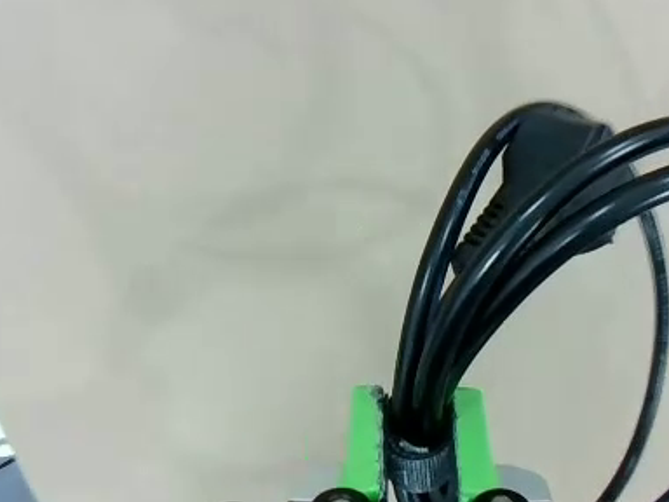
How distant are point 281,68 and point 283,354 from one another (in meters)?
0.14

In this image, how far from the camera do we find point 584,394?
33.5 centimetres

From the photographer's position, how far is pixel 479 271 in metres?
0.13

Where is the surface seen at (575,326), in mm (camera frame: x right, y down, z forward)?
(131, 41, 321)

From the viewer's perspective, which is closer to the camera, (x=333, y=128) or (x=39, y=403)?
(x=333, y=128)

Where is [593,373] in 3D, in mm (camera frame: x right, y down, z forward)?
(147, 70, 331)

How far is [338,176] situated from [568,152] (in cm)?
15.9

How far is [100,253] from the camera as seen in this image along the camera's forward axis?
0.30 m

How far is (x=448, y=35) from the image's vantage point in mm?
272

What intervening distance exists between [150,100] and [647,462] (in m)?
0.36

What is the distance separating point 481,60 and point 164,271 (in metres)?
0.18

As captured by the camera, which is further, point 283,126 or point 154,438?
point 154,438

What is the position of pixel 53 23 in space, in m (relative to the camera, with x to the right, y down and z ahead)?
(-0.133, -0.106, 0.262)

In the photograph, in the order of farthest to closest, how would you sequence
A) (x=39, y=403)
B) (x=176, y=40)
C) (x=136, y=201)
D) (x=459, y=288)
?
(x=39, y=403) → (x=136, y=201) → (x=176, y=40) → (x=459, y=288)

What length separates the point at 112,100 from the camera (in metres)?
0.27

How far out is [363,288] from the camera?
0.31m

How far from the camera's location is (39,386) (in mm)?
316

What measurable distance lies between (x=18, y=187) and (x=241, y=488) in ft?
0.67

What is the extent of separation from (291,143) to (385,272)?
0.08 meters

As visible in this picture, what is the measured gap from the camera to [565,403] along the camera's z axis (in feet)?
1.10

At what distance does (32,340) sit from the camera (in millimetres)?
308

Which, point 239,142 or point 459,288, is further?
point 239,142

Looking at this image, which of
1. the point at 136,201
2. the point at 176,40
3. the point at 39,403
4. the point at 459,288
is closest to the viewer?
the point at 459,288
